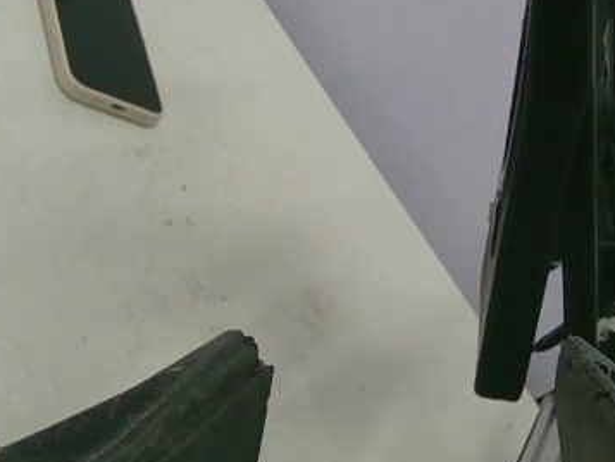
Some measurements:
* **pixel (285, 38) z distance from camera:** 809 mm
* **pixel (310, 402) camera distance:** 500 mm
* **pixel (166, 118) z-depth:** 565 mm
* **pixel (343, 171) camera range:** 736 mm
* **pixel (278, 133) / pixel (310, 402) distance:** 269 mm
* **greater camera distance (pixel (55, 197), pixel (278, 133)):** Pixel (278, 133)
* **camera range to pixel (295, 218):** 619 mm
